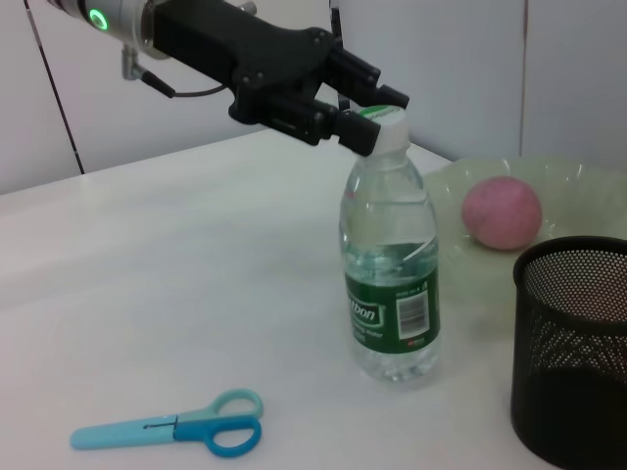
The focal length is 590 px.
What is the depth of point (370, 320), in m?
0.370
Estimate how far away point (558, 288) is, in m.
0.351
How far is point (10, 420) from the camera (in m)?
0.412
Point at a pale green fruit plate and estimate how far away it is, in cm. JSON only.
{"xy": [549, 186], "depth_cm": 54.7}
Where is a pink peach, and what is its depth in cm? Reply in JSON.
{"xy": [503, 214], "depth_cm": 49.9}
